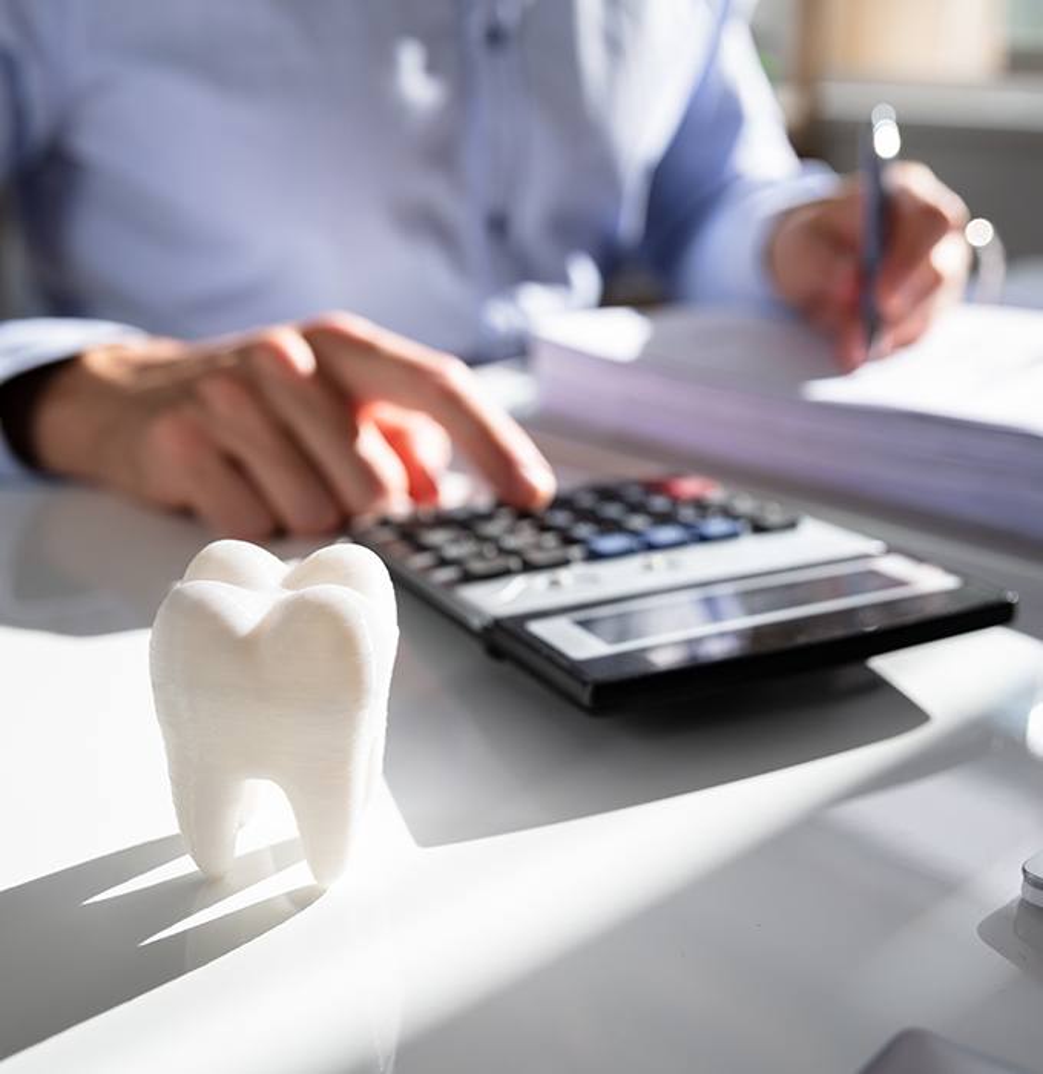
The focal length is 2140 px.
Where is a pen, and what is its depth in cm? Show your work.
Position in the image: (875, 212)
Endpoints: (868, 356), (881, 105)
Size in the image = sqrt((881 - 868)^2 + (356 - 105)^2) = 251 px
Actual size ≈ 11.0 cm
Distance from the camera = focal length * actual size / size in the image = 2140 * 11.0 / 251 = 93.8 cm
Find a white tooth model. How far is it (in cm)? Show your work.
Position in the image: (273, 694)
Endpoints: (224, 872), (286, 565)
Size in the image = sqrt((286 - 224)^2 + (872 - 565)^2) = 313 px
Actual size ≈ 7.4 cm
Distance from the camera = focal length * actual size / size in the image = 2140 * 7.4 / 313 = 50.6 cm
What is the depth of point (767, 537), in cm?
70.9
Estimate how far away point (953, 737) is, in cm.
60.3
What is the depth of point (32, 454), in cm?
87.4
